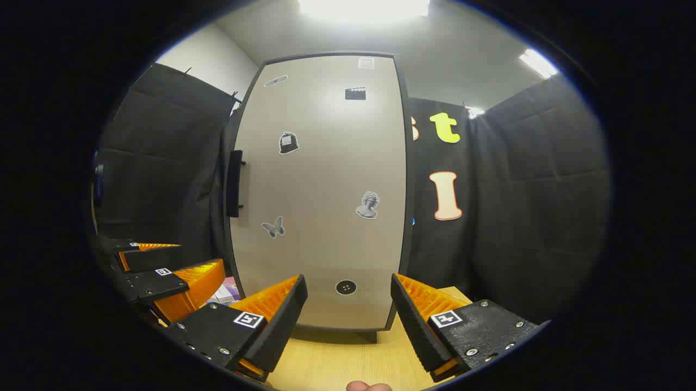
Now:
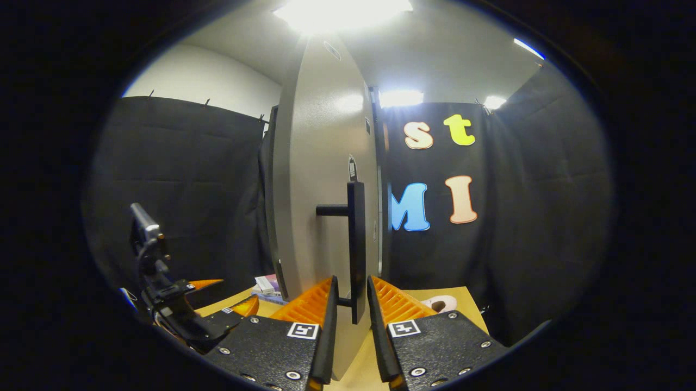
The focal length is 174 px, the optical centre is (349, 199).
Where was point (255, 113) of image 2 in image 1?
[229, 89]
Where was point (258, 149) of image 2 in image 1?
[222, 127]
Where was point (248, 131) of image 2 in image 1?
[217, 107]
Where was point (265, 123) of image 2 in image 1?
[236, 101]
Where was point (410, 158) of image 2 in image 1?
hidden
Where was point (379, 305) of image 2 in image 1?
on the gripper
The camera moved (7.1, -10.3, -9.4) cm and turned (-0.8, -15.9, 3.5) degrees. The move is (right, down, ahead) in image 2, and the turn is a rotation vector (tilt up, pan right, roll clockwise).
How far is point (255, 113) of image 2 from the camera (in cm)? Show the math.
In image 1: (229, 89)
Lens distortion: too large to triangulate
Estimated depth ≈ 132.9 cm
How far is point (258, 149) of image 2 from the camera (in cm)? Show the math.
In image 1: (222, 127)
Lens distortion: too large to triangulate
Estimated depth ≈ 120.8 cm
